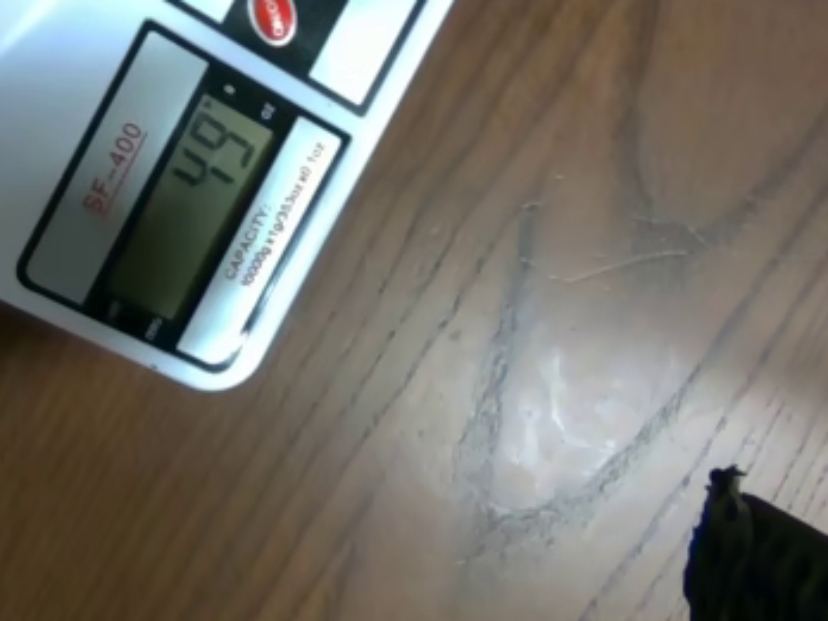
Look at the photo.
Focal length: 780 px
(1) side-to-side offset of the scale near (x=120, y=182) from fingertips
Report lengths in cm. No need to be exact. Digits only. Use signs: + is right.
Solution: -5
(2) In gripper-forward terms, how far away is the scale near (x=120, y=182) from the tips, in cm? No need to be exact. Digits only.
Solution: 10
